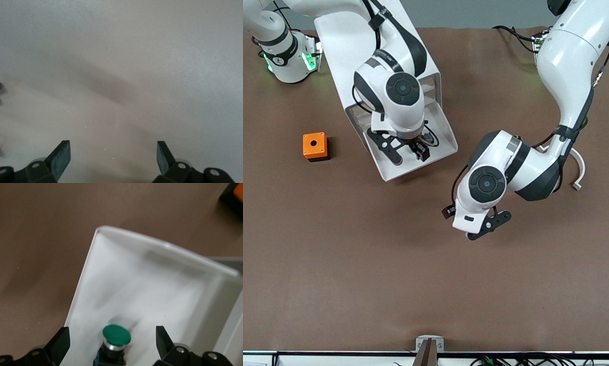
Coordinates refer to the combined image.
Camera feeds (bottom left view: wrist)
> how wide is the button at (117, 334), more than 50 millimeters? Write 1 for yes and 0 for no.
0
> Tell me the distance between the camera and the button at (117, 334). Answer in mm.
195 millimeters
